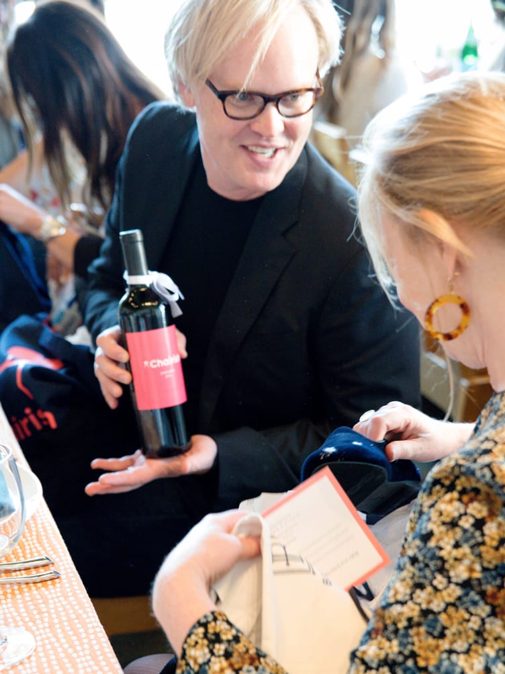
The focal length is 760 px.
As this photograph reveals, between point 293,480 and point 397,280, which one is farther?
point 293,480

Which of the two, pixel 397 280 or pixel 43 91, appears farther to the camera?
pixel 43 91

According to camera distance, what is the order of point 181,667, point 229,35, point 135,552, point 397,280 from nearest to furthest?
point 181,667, point 397,280, point 229,35, point 135,552

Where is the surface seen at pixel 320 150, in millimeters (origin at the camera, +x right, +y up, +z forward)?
(223, 609, 2484)

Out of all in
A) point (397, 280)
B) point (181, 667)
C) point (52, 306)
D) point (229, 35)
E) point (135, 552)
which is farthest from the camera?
point (52, 306)

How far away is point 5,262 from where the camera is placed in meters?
2.30

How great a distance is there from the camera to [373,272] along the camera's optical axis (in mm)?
1371

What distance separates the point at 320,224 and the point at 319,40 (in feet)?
1.04

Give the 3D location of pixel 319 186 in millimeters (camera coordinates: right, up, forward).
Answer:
(125, 281, 1417)

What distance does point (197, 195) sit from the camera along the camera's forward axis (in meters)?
1.56

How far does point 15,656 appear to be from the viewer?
77cm

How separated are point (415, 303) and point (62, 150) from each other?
1727mm

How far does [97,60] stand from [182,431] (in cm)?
137

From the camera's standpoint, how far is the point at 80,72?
222cm

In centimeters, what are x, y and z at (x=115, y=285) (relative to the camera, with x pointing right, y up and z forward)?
(-32, 12, 176)

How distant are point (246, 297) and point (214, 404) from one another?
8.7 inches

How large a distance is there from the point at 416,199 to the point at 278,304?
0.61 m

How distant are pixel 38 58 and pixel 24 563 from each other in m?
1.82

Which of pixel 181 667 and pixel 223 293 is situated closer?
pixel 181 667

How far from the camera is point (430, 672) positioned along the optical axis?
0.69m

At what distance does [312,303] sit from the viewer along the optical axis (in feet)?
4.52

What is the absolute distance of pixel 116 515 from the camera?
1.50m

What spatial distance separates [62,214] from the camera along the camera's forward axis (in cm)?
231
